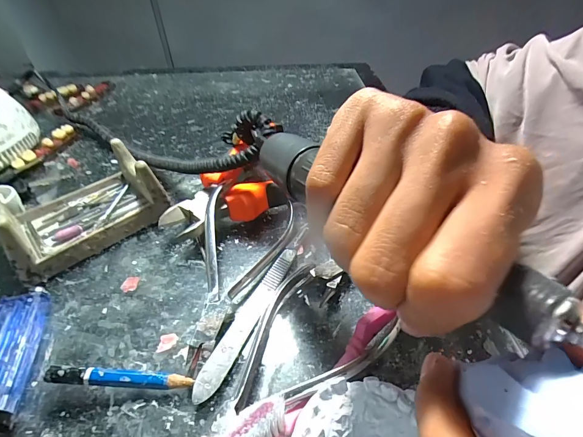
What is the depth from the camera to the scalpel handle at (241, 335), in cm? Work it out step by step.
Edges: (289, 249), (194, 404)
True size across the line of sight ≈ 10.4 cm
Size in pixels = √((289 − 194)² + (404 − 249)²) = 182 px
Focal length ≈ 340 px
Distance from the camera = focal length × true size / size in pixels = 340 × 10.4 / 182 = 19.4 cm
